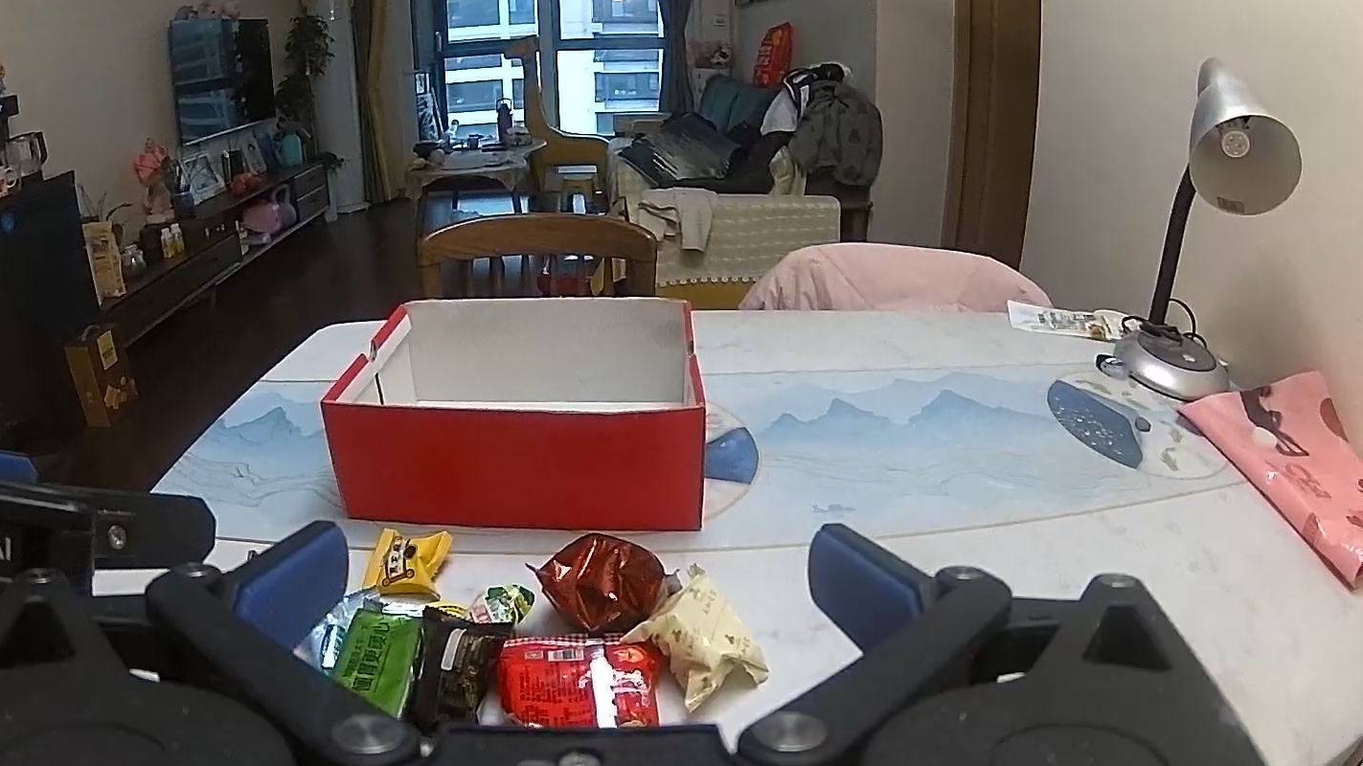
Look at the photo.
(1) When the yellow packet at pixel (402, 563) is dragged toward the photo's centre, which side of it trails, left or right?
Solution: left
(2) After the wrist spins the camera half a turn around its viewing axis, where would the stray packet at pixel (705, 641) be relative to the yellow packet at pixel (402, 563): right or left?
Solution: left
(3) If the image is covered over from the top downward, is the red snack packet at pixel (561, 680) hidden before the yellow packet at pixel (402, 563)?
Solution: no
